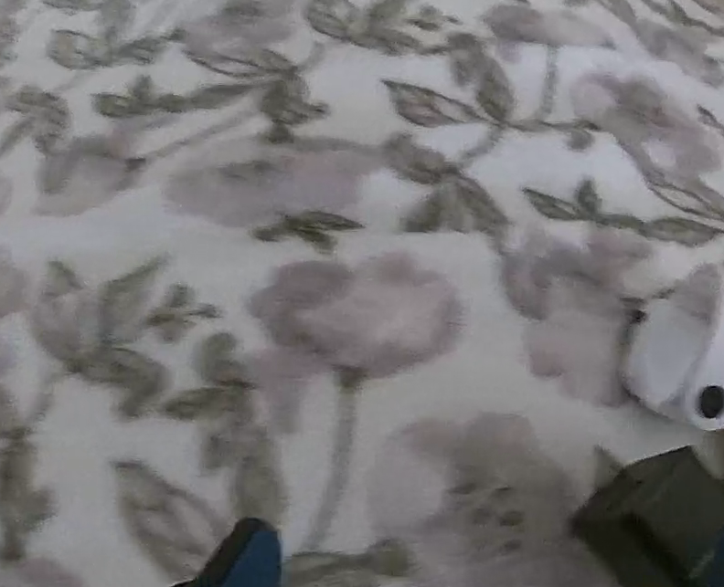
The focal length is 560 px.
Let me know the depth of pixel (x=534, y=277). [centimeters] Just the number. 19.0
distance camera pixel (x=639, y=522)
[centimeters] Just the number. 11.5
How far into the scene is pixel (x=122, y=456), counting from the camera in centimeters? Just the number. 16.6
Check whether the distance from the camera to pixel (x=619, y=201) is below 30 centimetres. Yes.
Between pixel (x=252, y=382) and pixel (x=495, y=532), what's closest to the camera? pixel (x=495, y=532)
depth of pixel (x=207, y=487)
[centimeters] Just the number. 16.1
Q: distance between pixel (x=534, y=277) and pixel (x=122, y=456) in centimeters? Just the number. 15.2
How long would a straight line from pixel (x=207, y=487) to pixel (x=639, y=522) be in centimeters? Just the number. 12.4
